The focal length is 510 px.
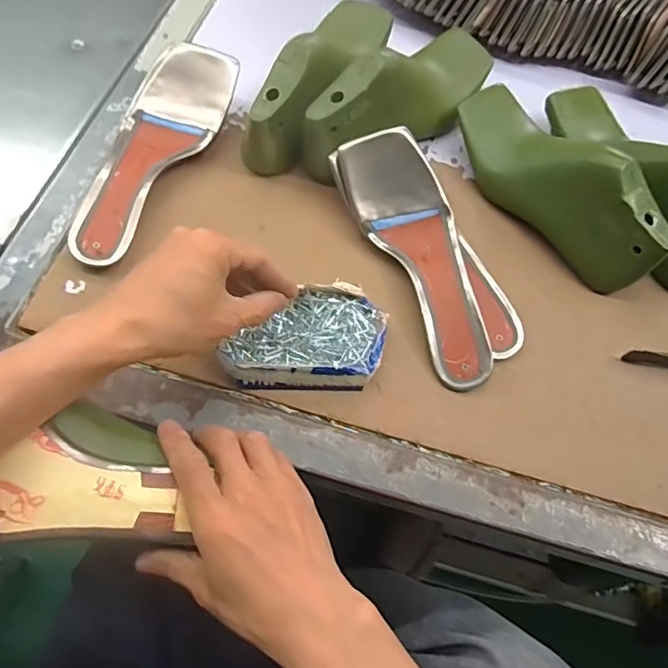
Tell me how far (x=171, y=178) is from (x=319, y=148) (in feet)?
0.45

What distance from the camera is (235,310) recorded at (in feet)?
1.06

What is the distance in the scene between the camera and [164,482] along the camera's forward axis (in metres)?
0.32

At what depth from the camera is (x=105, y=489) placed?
0.30 metres

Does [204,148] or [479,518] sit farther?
[204,148]

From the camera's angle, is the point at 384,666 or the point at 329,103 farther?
the point at 329,103

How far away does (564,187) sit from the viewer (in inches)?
17.99

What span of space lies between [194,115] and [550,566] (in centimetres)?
72.4

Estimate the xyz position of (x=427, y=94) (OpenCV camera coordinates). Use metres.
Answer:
(0.091, -0.233, 0.501)

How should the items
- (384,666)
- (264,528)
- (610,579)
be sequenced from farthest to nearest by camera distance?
(610,579) > (264,528) > (384,666)

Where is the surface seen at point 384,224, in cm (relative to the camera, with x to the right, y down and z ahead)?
(4.5, -9.7, 45.8)

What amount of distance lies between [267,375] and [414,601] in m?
0.25

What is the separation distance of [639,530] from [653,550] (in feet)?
0.05

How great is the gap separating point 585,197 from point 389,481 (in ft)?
0.97

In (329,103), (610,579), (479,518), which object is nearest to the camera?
(479,518)

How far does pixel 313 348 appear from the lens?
0.41 m

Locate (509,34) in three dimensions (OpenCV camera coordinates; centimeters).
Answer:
(19.8, -33.7, 58.0)

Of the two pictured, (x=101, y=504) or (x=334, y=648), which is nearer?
(x=334, y=648)

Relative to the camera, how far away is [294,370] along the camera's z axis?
0.38 metres

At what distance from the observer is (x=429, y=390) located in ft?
1.35

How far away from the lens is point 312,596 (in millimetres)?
278

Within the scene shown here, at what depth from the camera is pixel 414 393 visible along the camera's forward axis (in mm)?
411

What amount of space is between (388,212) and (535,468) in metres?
0.24
